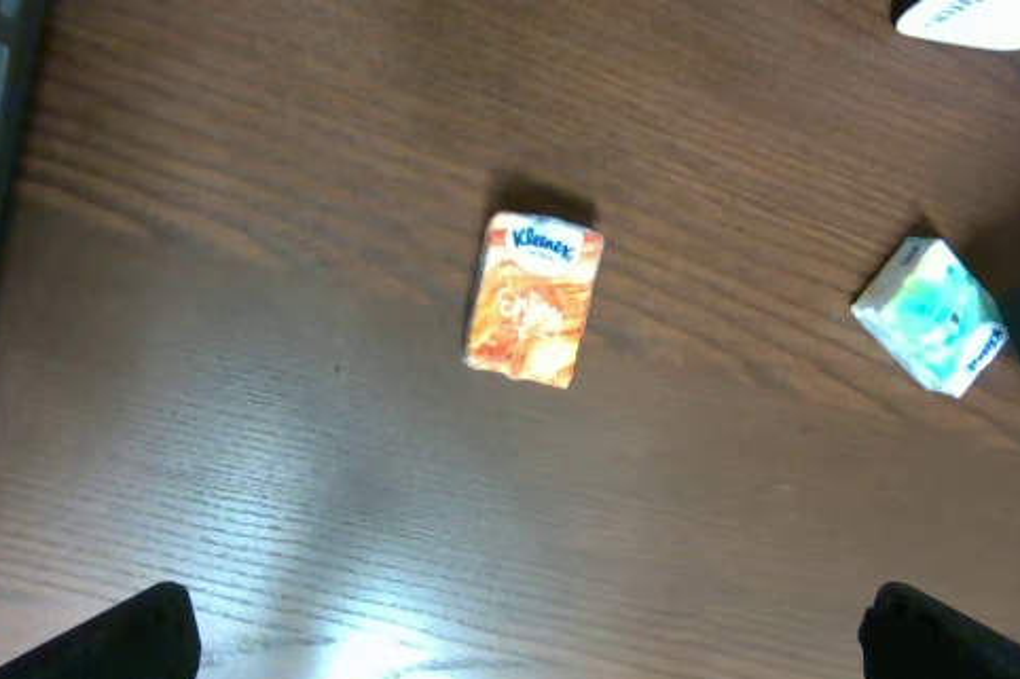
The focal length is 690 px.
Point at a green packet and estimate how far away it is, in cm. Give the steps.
Pixel: (925, 307)
Edge pixels: (885, 264), (985, 365)
Span in the image = √((985 - 885)² + (365 - 264)²) = 142 px
Real span ≈ 7.4 cm
Distance = focal length · real span / span in the image = 690 · 7.4 / 142 = 36.0 cm
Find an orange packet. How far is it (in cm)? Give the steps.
Pixel: (544, 252)
Edge pixels: (513, 376), (549, 217)
Span in the image = √((549 - 513)² + (376 - 217)²) = 163 px
Real span ≈ 7.4 cm
Distance = focal length · real span / span in the image = 690 · 7.4 / 163 = 31.3 cm
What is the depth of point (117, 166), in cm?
29.9
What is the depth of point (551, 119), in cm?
33.1
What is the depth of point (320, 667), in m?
0.358
